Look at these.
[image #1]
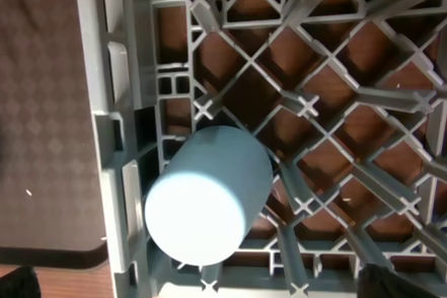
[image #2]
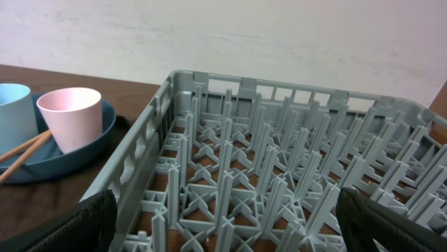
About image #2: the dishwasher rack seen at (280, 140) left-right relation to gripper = right
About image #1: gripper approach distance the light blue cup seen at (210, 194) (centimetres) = 7.7
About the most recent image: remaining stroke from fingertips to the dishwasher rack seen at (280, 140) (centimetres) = 31.4
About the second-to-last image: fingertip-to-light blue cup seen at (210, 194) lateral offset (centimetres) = 0.9 right
